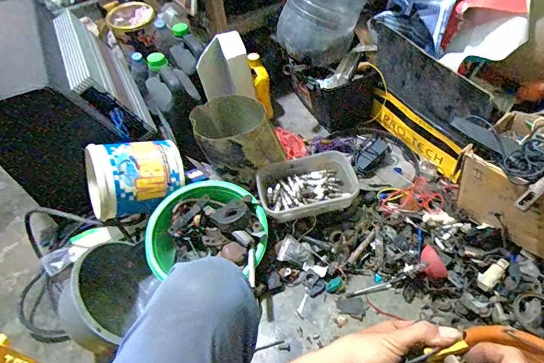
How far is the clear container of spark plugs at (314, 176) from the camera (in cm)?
95.3
